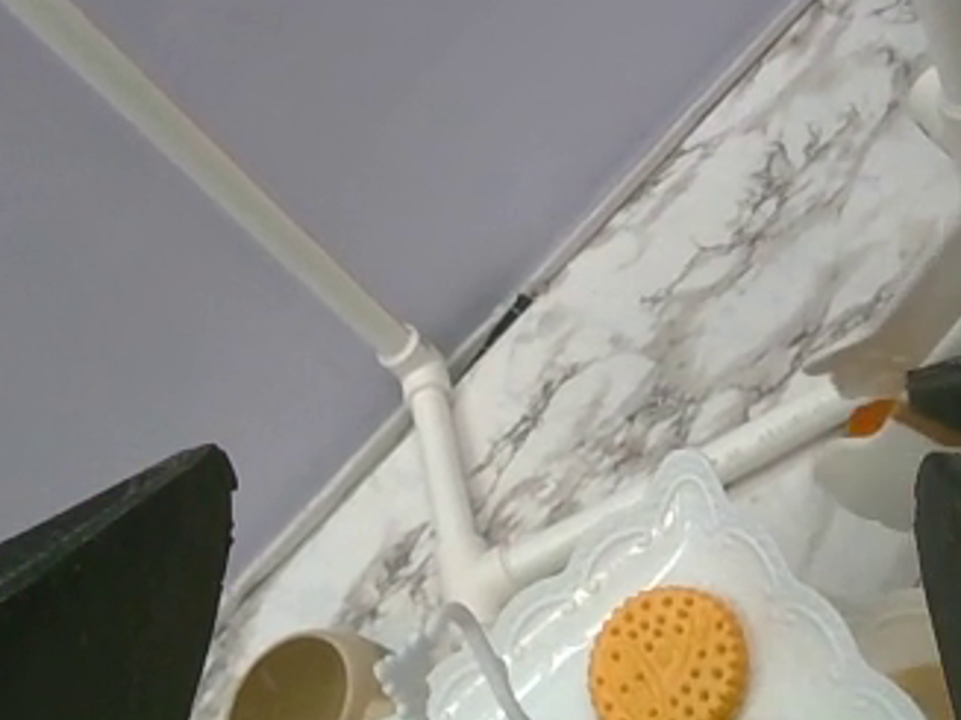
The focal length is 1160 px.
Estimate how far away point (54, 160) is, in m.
0.620
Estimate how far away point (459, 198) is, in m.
0.790
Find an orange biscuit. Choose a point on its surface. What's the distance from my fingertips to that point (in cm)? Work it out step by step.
Where the fingertips would meet: pixel (571, 475), depth ≈ 14.9 cm
Orange biscuit: pixel (668, 665), depth ≈ 32.6 cm
Ahead = object depth - fingertip depth = 32.6 - 14.9 = 17.7 cm
Right of the fingertips ≈ 1.9 cm
Down from the fingertips ≈ 7.6 cm
Distance = sqrt(ahead^2 + right^2 + down^2) = sqrt(17.7^2 + 1.9^2 + 7.6^2) = 19.4 cm
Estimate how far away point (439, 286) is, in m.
0.810
